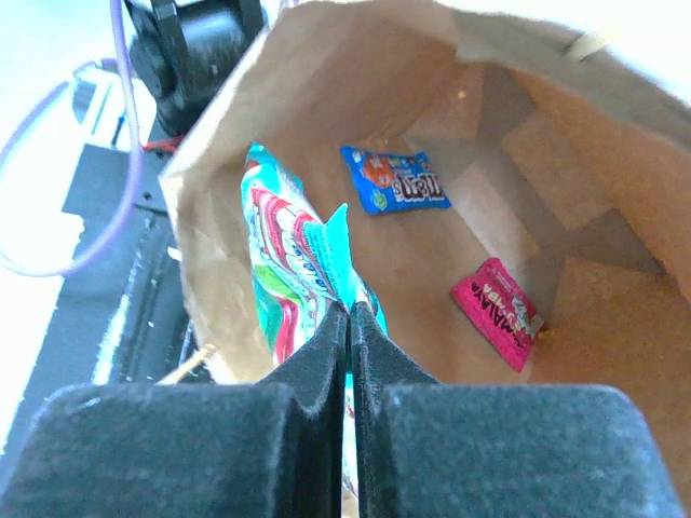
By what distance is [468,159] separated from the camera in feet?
1.366

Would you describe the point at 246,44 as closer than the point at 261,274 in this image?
No

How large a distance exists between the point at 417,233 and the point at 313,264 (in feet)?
0.869

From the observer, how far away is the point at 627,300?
1.193 ft

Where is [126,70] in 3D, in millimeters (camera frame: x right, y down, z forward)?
(-150, -129, 278)

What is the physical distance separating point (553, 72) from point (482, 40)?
2.3 centimetres

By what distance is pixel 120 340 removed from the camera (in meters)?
0.320

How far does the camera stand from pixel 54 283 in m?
0.317

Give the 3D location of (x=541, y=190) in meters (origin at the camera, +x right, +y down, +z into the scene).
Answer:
(0.173, -0.068, 0.387)

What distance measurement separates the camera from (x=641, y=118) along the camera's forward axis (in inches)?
4.60

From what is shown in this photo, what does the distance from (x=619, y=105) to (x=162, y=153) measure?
34.9cm

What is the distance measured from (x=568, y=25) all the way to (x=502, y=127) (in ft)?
0.973

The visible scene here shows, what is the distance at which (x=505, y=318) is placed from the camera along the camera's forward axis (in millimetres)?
406

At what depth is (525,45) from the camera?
0.120 metres

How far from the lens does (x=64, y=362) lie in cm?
30.5

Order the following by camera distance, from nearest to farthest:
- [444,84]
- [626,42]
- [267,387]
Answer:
1. [267,387]
2. [626,42]
3. [444,84]

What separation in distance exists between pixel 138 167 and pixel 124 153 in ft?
0.096

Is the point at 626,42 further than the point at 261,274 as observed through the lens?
No

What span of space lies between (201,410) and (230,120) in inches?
7.37

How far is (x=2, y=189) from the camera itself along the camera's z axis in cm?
32.5

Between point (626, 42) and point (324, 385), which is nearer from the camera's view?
point (324, 385)

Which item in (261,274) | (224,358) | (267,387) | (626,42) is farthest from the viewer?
(224,358)

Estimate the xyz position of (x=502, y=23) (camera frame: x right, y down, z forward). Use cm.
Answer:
(4.1, -6.6, 11.5)
